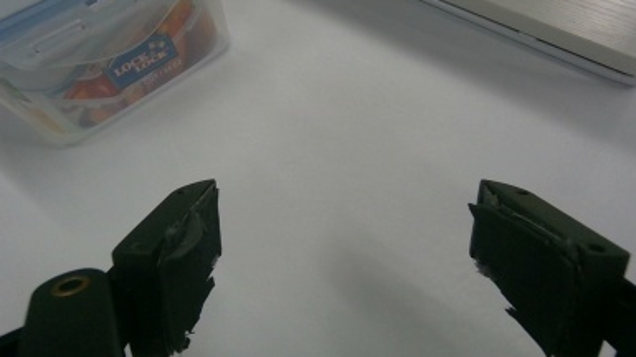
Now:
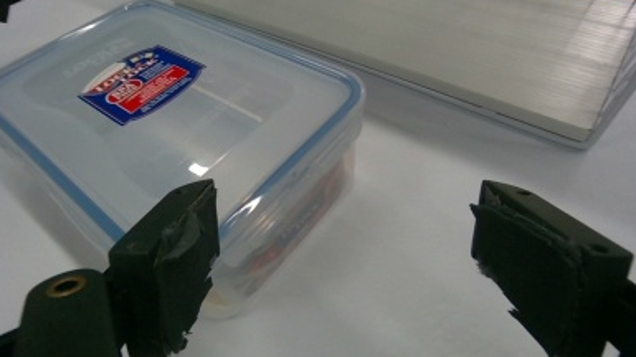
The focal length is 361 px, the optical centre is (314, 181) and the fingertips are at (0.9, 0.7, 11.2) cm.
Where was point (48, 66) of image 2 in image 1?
out of view
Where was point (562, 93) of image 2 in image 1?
[617, 16]
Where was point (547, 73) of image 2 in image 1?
out of view
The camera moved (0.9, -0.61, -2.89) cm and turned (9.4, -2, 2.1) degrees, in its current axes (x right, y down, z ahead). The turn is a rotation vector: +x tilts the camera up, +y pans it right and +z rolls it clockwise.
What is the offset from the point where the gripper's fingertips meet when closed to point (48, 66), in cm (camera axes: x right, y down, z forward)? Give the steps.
Match in image 1: out of view, so can't triangulate
Estimated depth ≈ 19.9 cm
Right of the camera ≈ -14.9 cm
Down from the camera ≈ -6.4 cm
From the fingertips = (right, down, depth) - fingertips = (-14.9, -6.4, 19.9) - (0.9, 0.7, 11.2) = (-15.8, -7.1, 8.7) cm
Between the fingers? no
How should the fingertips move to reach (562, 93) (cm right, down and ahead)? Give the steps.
Match in image 1: (617, 16)
Lens distortion: small
With the camera's turn undone = (617, 16) rotated by (-9.4, 2, -2.1) degrees = (614, 69)
Shift in x = 614 - 562 = 52 px
Pixels from centre = 614 - 314 = 300 px
Depth = (focal length · move right - pixels from centre · move ahead) / shift = (361 · 0.9 - 300 · (-2.89)) / 52 = (324.9 - (-867)) / 52 = 1191.9 / 52 = 22.9 cm
Right of the camera ≈ 15.9 cm
Down from the camera ≈ -5.7 cm
From the fingertips = (right, down, depth) - fingertips = (15.9, -5.7, 22.9) - (0.9, 0.7, 11.2) = (15.0, -6.4, 11.7) cm
Between the fingers? no
